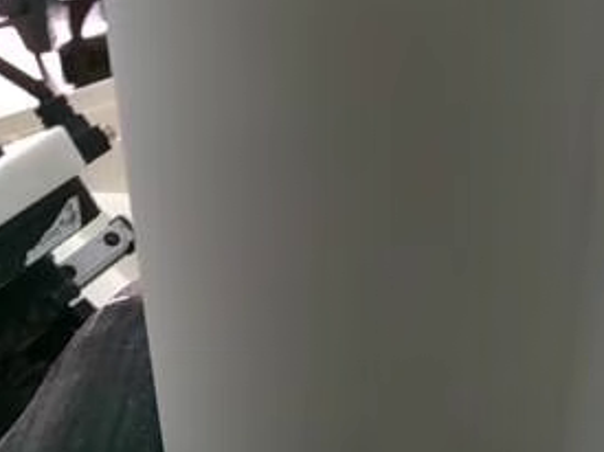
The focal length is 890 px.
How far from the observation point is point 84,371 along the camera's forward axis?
6.8 centimetres

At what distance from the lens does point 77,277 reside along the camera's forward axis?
0.278 metres

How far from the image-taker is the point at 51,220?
0.237 metres

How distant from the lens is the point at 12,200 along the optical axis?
231 millimetres

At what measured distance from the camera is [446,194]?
0.056 meters

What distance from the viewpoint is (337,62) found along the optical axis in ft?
0.175

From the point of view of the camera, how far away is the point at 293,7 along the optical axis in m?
0.053

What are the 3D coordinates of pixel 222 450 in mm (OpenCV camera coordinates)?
(-5, 14, 56)

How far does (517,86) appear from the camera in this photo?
0.176 ft

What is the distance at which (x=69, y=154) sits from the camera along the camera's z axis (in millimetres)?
235
